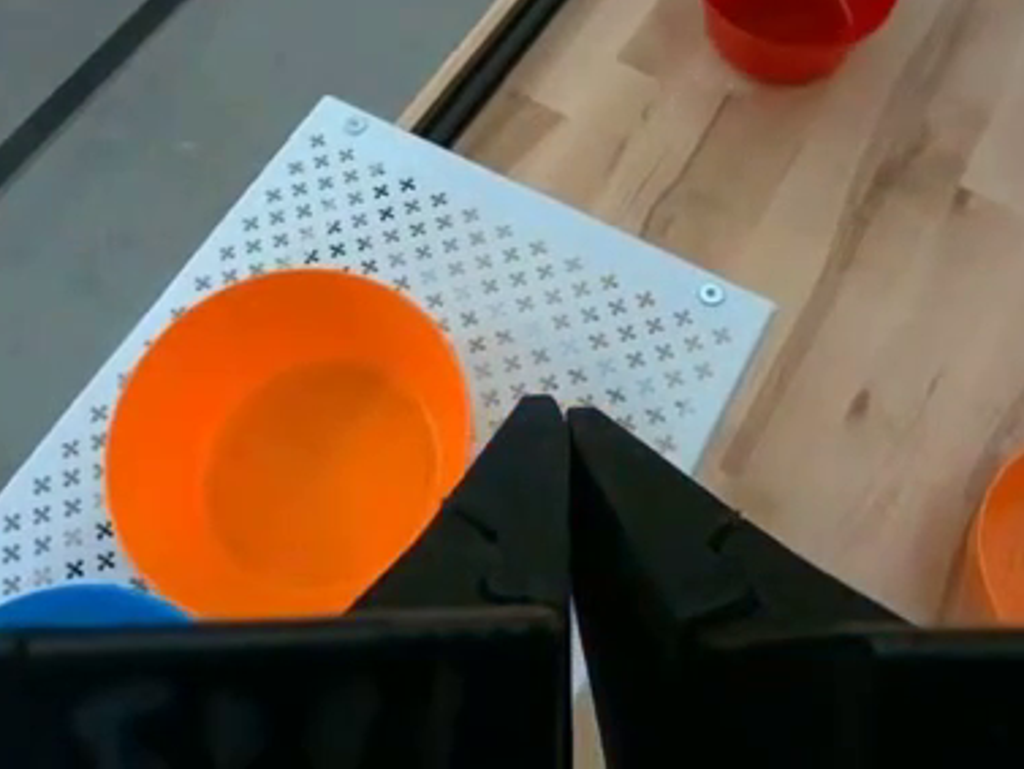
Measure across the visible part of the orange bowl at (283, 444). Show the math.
Real span ~ 12.0 cm
Edge pixels: (143, 581), (416, 308)
Span in pixels = sqrt((416 - 143)**2 + (581 - 308)**2) = 386 px
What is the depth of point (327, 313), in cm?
31.9
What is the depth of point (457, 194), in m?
0.370
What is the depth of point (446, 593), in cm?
6.1
